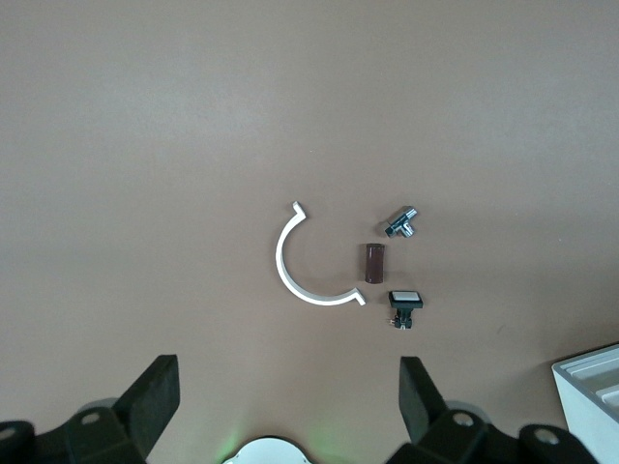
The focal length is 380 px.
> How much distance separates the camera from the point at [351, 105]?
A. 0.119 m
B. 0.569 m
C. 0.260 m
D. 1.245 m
B
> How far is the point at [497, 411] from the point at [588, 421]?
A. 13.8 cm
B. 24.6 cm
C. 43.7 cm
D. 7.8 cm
A
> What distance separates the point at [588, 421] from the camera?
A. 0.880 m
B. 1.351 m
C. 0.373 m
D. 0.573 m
D
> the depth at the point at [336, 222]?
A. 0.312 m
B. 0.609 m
B
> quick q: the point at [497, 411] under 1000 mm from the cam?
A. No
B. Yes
B
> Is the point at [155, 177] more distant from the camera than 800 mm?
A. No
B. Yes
A
